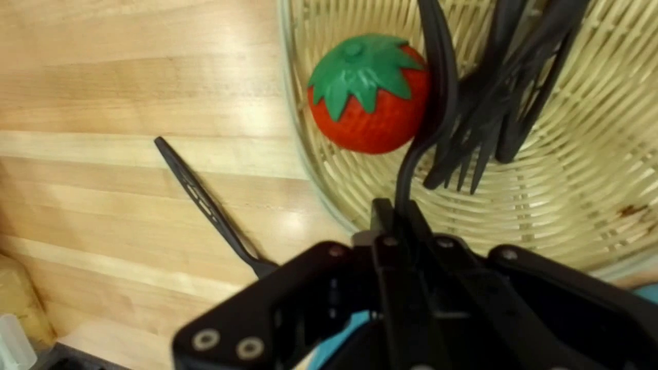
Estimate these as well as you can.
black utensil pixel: (443,76)
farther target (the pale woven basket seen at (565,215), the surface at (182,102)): surface at (182,102)
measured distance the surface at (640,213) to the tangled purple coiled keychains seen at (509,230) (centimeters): not in frame
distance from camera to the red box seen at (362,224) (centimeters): not in the image
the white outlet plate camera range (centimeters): no white outlet plate in view
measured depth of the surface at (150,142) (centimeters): 27.6
